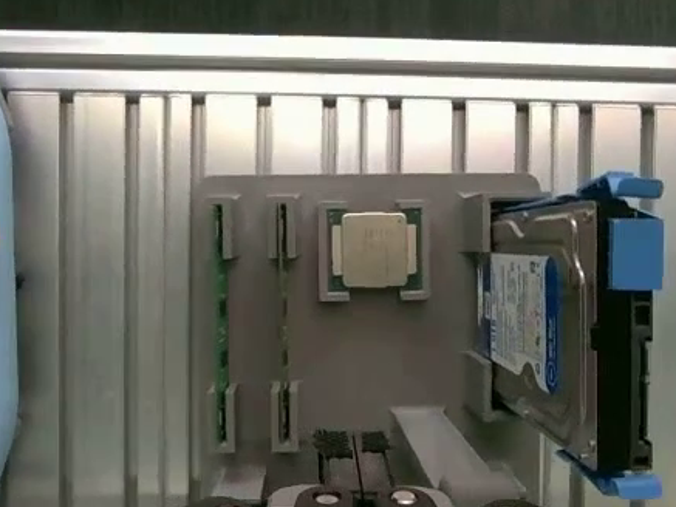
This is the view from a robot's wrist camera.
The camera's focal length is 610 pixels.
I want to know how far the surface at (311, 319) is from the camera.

That's 36.6cm.

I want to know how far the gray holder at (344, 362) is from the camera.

That's 36.7cm.

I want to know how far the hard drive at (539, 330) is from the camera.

That's 27.3cm.

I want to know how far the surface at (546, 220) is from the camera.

That's 26.3cm.

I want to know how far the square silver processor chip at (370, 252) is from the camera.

That's 35.4cm.

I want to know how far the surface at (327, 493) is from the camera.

That's 11.1cm.

